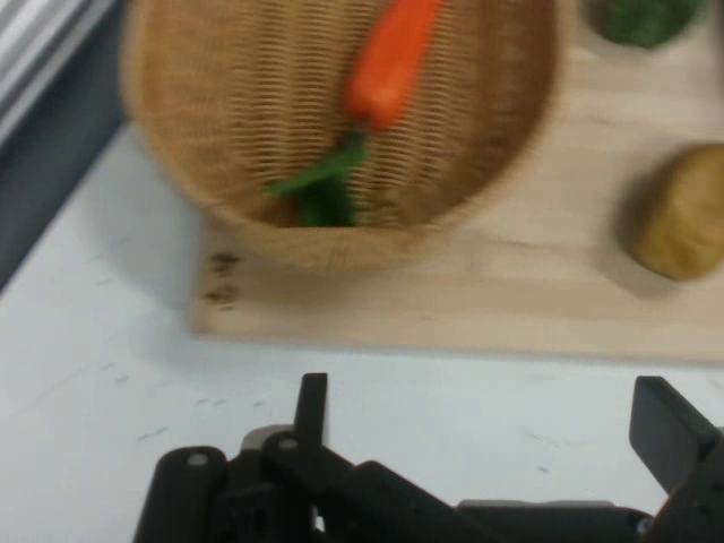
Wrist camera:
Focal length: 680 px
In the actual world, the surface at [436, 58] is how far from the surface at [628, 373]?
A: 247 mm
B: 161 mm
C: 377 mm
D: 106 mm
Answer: A
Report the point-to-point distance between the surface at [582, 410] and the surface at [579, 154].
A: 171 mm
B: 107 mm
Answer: A
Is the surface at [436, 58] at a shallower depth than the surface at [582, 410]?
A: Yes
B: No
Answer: B
